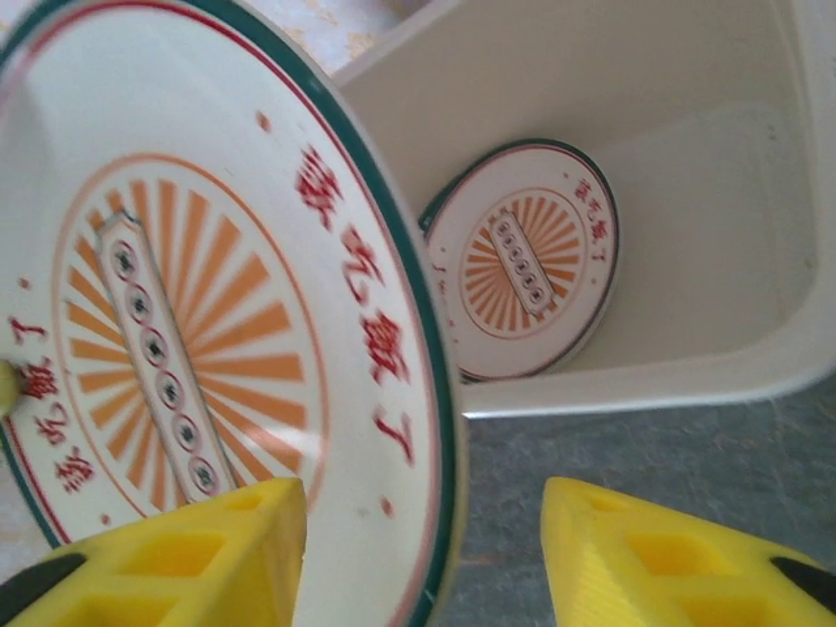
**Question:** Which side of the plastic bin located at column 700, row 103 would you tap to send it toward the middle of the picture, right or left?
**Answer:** right

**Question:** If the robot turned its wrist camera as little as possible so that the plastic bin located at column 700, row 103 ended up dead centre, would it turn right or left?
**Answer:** right

